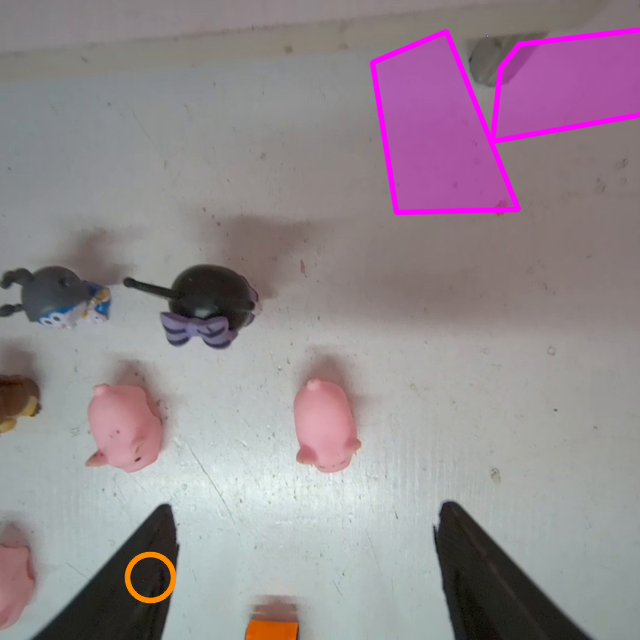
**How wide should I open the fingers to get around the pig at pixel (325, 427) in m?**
about 0.032 meters

